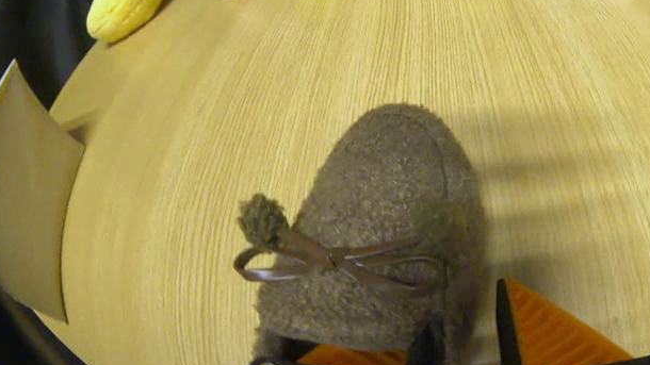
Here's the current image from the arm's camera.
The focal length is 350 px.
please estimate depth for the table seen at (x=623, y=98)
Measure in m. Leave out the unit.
0.170

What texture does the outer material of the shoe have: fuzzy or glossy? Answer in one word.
Fuzzy

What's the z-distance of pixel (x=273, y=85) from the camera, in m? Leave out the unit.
0.280

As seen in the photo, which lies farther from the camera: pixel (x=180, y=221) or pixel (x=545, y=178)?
pixel (x=180, y=221)

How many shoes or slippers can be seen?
Just one

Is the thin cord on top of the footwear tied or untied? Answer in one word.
Tied

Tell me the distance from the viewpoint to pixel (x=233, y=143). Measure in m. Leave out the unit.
0.268

